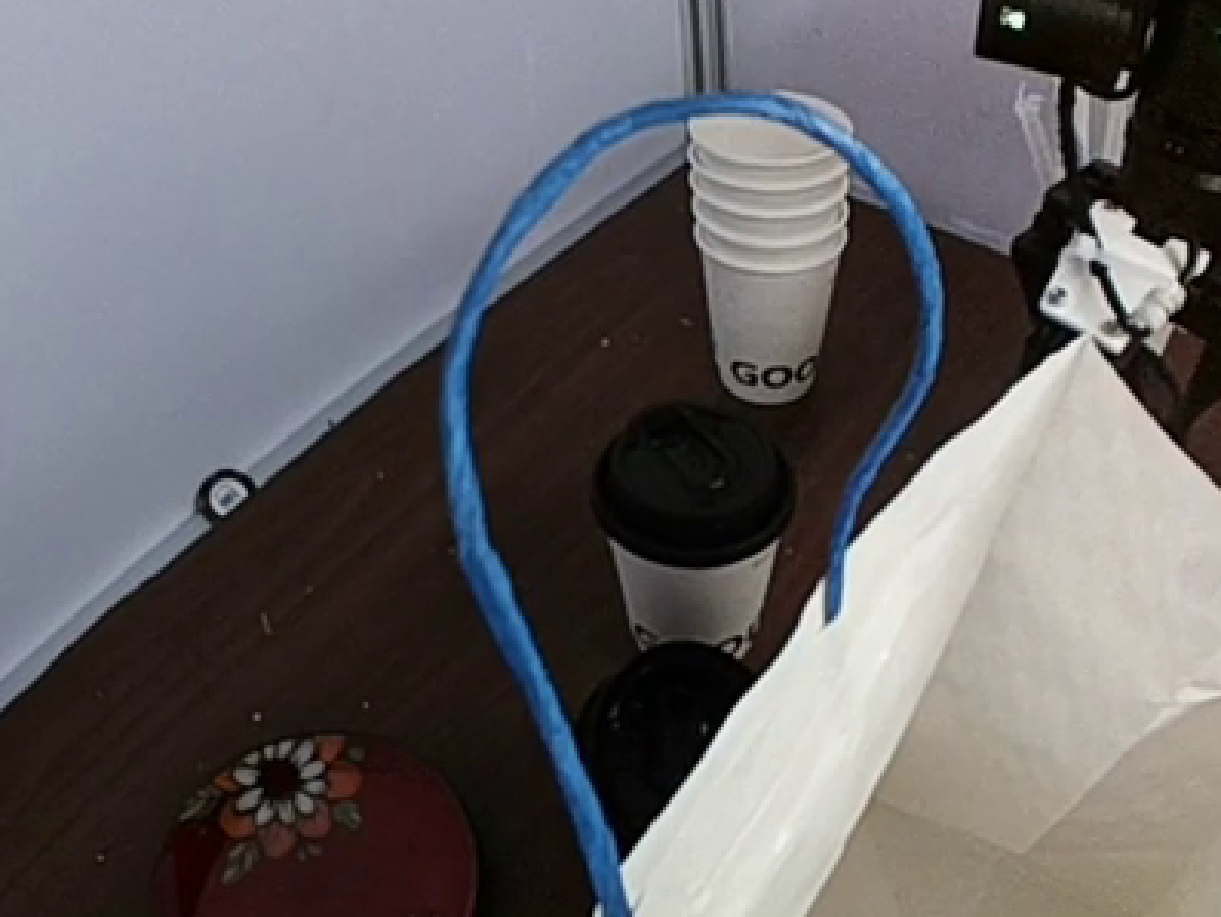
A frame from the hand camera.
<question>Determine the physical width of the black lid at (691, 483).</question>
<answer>82 millimetres</answer>
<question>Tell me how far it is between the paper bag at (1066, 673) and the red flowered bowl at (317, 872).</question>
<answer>334 millimetres</answer>
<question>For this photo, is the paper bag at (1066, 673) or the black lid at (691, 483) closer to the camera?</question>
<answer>the paper bag</answer>
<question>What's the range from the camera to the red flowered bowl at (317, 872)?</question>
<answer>465 millimetres</answer>
